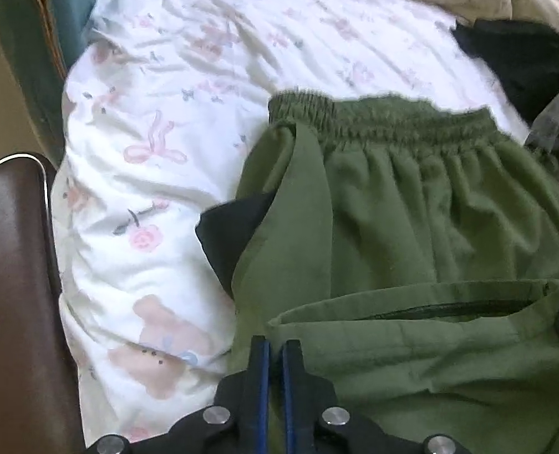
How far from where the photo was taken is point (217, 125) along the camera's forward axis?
0.893 feet

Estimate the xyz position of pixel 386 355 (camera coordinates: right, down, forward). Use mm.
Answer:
(51, 59, 147)

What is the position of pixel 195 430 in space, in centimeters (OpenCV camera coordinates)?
(-1.9, 4.6, 6.6)

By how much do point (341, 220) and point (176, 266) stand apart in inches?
4.32

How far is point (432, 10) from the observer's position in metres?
0.575

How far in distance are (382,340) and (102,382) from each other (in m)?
0.150

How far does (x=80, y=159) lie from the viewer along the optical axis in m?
0.222

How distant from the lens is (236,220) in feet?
0.652

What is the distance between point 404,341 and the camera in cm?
15.1

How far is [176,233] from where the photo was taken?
0.688ft

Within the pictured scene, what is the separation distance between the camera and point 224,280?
18.5 cm

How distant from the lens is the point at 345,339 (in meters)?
0.142

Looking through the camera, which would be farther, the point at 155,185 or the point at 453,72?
the point at 453,72

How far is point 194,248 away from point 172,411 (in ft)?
0.324

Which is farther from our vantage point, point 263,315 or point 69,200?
point 69,200

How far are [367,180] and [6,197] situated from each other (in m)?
0.320

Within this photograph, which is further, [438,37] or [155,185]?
[438,37]

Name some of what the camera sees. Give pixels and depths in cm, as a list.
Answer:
- olive-green cloth pants (410, 216): 24.2 cm
